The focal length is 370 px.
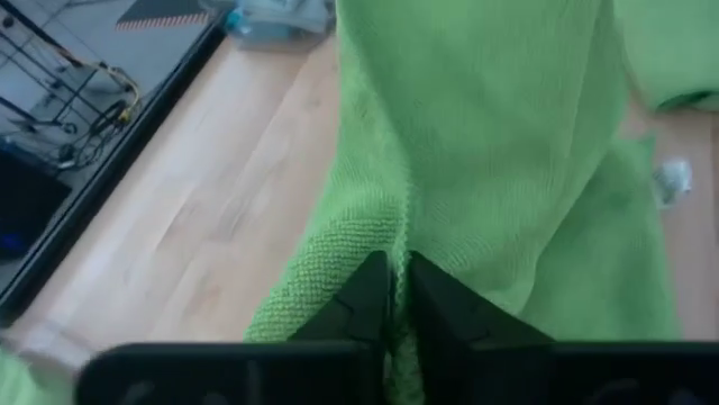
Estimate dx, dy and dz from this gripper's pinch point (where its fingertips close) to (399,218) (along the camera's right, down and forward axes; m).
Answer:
(0.001, -0.015, 0.002)

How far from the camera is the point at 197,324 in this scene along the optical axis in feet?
0.861

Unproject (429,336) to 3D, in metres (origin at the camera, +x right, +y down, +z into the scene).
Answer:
(0.014, 0.028, 0.078)

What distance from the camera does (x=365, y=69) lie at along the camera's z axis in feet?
0.419

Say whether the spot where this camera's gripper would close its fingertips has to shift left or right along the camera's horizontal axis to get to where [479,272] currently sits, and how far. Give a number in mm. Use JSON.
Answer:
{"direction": "right", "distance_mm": 32}

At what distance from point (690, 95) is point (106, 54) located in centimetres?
357.8

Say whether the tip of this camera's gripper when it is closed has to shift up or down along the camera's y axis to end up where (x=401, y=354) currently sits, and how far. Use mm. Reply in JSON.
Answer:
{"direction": "down", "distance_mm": 18}

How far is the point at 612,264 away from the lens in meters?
0.189

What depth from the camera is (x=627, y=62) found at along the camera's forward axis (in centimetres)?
23.8

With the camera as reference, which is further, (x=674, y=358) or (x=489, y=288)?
(x=489, y=288)

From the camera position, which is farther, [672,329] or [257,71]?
[257,71]

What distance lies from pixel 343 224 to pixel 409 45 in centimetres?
7.1

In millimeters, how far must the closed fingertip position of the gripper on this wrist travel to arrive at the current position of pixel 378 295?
35

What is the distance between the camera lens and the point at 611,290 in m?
0.183

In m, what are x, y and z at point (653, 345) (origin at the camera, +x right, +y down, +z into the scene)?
(0.028, 0.014, 0.035)

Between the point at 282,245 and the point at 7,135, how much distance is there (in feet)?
9.534

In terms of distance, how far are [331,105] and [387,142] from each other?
226mm

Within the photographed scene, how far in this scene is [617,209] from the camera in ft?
0.659

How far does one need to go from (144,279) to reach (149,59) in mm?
2792

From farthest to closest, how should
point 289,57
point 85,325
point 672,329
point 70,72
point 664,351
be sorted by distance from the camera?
point 70,72 > point 289,57 > point 85,325 > point 672,329 > point 664,351

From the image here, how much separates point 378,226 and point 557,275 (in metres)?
0.133

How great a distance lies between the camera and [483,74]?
0.438 ft

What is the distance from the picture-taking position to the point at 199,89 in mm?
433

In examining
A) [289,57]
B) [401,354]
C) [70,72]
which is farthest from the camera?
[70,72]

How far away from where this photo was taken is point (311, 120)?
0.334 m

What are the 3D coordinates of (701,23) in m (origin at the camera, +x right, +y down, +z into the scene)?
(0.203, -0.109, 0.216)
